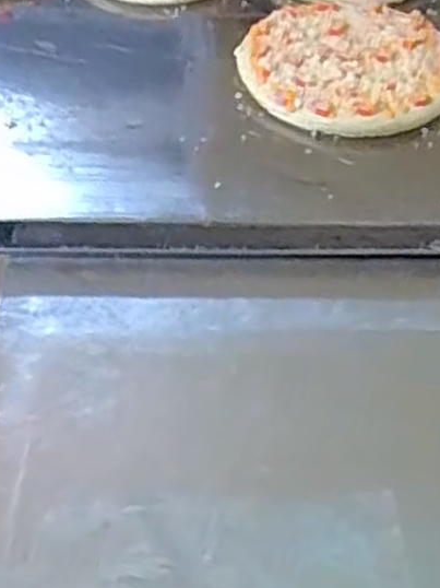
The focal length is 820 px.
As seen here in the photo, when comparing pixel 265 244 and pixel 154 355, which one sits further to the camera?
pixel 265 244

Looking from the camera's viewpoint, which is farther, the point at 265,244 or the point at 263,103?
the point at 263,103

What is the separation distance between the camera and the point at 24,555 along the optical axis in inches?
19.63

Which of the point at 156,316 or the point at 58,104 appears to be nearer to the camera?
the point at 156,316

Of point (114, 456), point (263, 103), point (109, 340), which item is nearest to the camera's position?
point (114, 456)

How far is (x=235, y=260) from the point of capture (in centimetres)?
65.4

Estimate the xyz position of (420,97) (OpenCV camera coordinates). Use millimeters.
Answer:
(175, -171, 710)

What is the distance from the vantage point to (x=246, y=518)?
50.4cm

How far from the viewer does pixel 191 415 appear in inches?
21.68

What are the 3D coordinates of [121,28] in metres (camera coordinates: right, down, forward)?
(-0.101, -0.272, 0.840)

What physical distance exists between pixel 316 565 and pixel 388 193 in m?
0.305

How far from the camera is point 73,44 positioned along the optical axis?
2.668ft

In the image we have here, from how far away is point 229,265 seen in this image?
2.153 feet

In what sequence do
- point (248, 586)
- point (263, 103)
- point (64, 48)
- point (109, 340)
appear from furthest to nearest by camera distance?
1. point (64, 48)
2. point (263, 103)
3. point (109, 340)
4. point (248, 586)

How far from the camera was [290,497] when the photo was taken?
514mm

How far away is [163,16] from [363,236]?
0.362 metres

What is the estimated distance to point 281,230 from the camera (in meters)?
0.641

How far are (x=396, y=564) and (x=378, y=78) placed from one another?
43.2cm

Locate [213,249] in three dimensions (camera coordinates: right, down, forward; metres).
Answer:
(-0.005, -0.035, 0.650)

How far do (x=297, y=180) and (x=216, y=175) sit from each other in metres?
0.069

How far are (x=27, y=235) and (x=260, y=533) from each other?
0.295m

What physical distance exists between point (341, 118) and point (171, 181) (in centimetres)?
16.6

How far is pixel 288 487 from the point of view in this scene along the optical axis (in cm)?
51.9
